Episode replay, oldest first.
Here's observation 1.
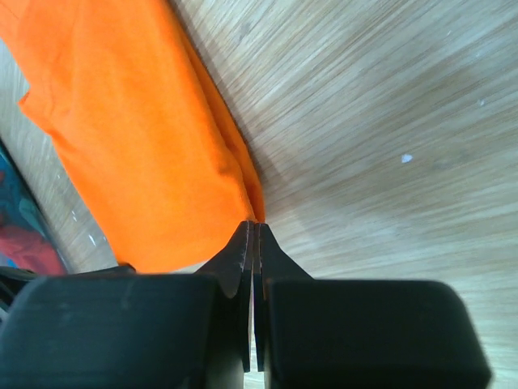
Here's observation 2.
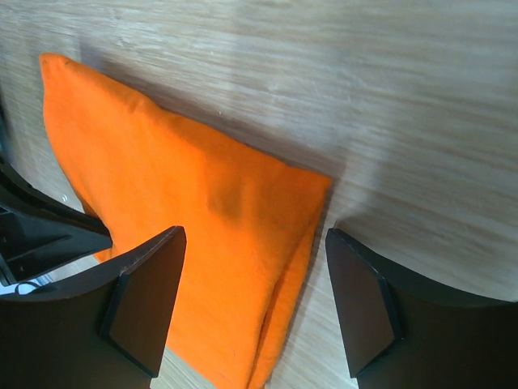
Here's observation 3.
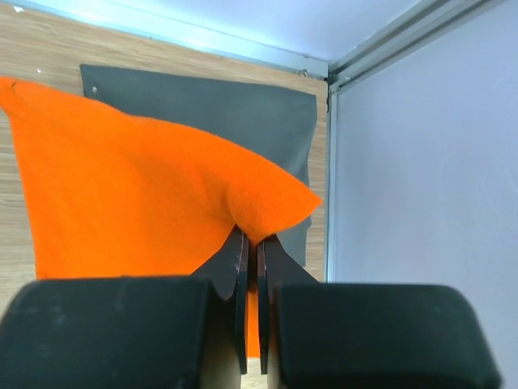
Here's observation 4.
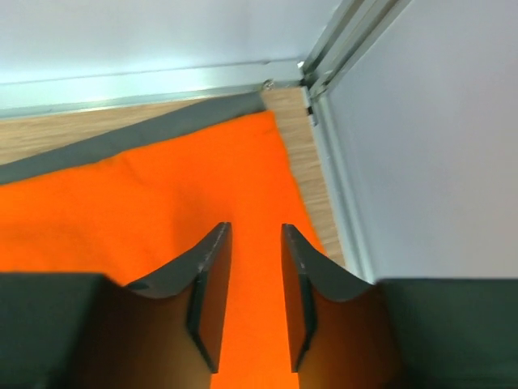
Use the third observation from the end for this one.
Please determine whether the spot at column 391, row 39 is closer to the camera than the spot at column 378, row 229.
Yes.
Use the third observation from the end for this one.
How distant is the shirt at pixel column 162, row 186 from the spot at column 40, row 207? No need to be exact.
Approximately 159 millimetres.
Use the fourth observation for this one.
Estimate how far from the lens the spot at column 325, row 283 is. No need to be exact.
The spot at column 325, row 283 sits about 79 millimetres away.
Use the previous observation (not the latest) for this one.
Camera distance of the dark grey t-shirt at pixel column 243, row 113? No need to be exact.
The dark grey t-shirt at pixel column 243, row 113 sits about 326 millimetres away.
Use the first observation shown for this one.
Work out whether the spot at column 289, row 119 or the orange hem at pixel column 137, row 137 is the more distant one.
The orange hem at pixel column 137, row 137, I'd say.
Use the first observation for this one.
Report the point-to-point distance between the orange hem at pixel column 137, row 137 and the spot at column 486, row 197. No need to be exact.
About 201 millimetres apart.
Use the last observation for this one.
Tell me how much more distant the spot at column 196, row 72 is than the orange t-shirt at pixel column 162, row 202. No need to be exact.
I'd say 63 millimetres.
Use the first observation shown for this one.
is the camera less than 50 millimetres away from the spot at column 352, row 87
No.
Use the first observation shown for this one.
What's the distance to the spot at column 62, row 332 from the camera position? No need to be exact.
I'd estimate 31 millimetres.
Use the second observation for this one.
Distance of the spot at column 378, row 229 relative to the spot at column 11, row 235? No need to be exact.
It comes to 279 millimetres.
